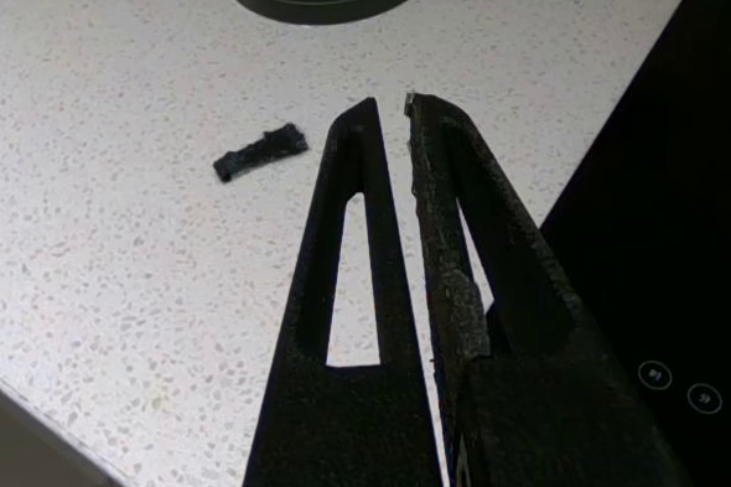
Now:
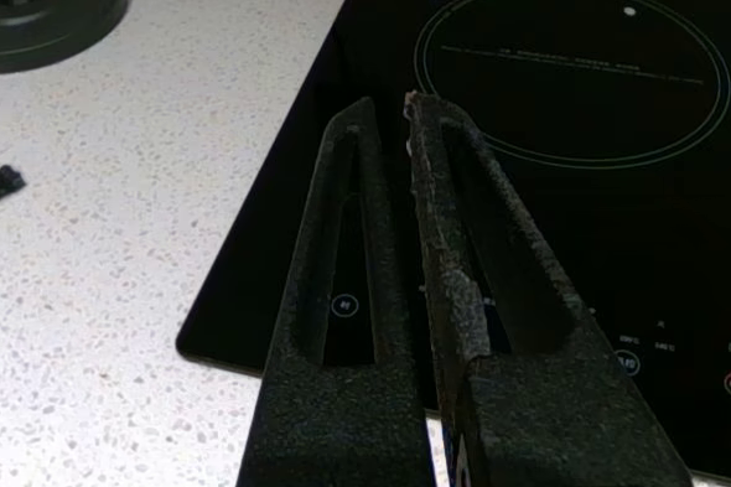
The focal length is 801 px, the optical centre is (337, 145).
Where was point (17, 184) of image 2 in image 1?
[300, 146]
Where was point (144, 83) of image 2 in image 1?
[441, 61]
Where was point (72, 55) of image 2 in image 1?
[369, 16]
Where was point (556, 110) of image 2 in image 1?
out of view
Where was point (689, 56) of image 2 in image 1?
out of view
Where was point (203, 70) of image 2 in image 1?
[507, 57]
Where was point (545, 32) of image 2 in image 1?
out of view
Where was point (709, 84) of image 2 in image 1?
out of view
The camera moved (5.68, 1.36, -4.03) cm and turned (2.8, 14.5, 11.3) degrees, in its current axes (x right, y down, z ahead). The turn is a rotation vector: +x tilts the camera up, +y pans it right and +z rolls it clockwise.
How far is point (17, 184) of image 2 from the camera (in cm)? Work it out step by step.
Match in image 1: (300, 146)
Lens distortion: small
Without the rotation = (300, 146) rotated by (-2.8, -14.5, -11.3) degrees = (96, 214)
Parallax in x = 96 - 17 = 79 px
Pixels from centre = 96 - 337 = -241 px
Depth = (focal length × move right - pixels from centre × move ahead) / parallax = (801 × 5.68 - (-241) × (-4.03)) / 79 = (4549.68 - 971.23) / 79 = 3578.45 / 79 = 45.3 cm
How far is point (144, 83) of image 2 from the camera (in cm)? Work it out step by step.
Match in image 1: (441, 61)
Lens distortion: small
Without the rotation = (441, 61) rotated by (-2.8, -14.5, -11.3) degrees = (224, 102)
Parallax in x = 224 - 144 = 80 px
Pixels from centre = 224 - 337 = -113 px
Depth = (focal length × move right - pixels from centre × move ahead) / parallax = (801 × 5.68 - (-113) × (-4.03)) / 80 = (4549.68 - 455.39) / 80 = 4094.29 / 80 = 51.2 cm
